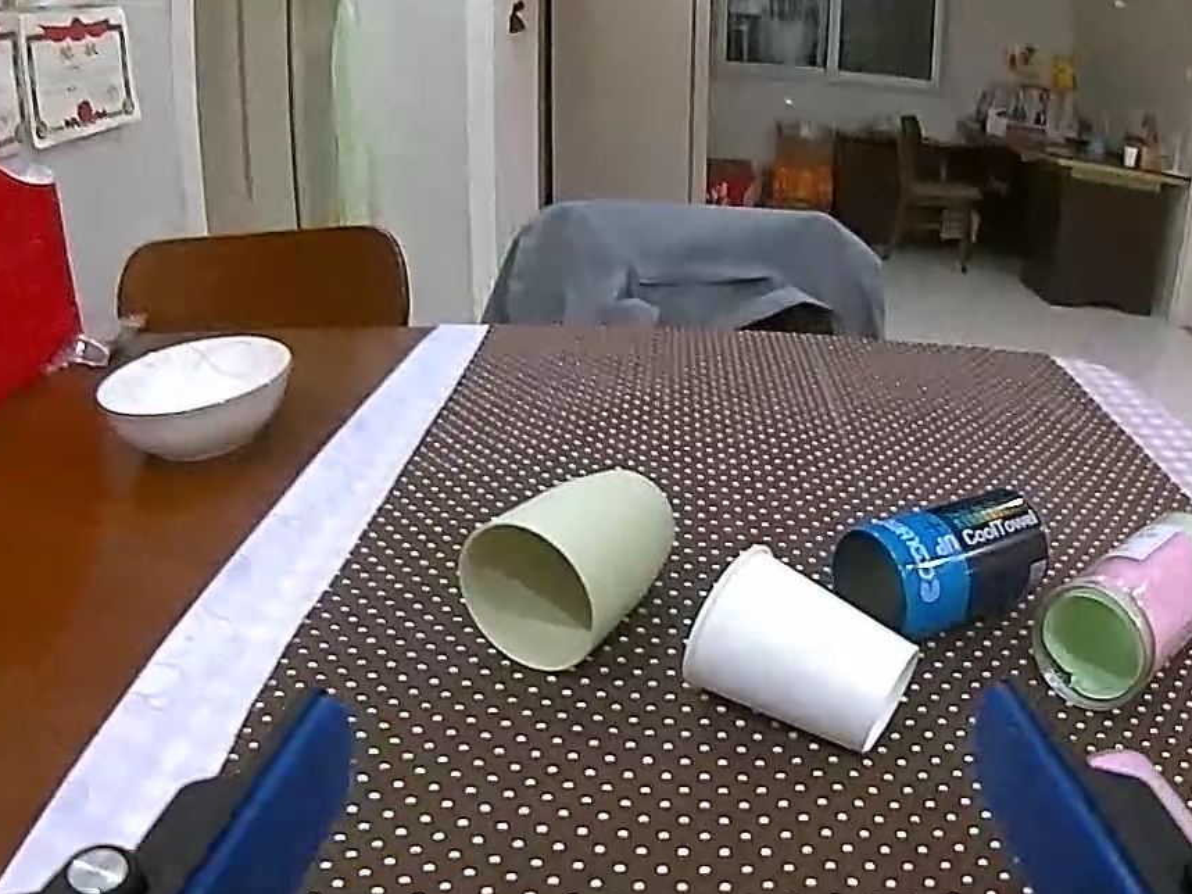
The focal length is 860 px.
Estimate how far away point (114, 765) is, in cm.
31.8
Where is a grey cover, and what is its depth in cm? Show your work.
Location: (684, 274)
Edge pixels: (504, 259), (882, 276)
Span in pixels = √((882 - 504)² + (276 - 259)²) = 378 px
True span ≈ 49.4 cm
Depth = focal length × true span / span in pixels = 860 × 49.4 / 378 = 112.4 cm
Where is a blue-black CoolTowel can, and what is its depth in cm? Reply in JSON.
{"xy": [944, 560], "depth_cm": 39.9}
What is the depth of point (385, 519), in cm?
52.5
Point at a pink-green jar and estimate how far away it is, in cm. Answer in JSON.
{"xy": [1135, 605], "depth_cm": 35.1}
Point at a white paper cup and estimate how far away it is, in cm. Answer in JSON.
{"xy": [797, 647], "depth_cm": 34.6}
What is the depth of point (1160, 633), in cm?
34.9
